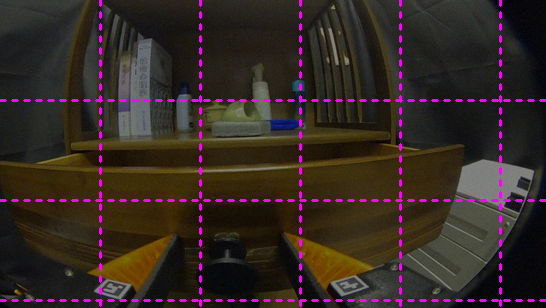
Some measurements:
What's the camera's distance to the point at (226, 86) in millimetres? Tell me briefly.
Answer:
It's about 588 millimeters away.
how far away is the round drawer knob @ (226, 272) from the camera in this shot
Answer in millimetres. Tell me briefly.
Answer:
Close to 106 millimeters.
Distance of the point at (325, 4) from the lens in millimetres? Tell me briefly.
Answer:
Estimated at 407 millimeters.
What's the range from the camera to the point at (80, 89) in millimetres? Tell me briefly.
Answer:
Looks like 235 millimeters.
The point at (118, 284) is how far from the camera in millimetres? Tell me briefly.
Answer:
I'd estimate 56 millimeters.
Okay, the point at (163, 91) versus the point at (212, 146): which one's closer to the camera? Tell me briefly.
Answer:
The point at (212, 146) sits closer.
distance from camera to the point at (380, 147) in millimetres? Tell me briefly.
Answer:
Depth: 303 millimeters.
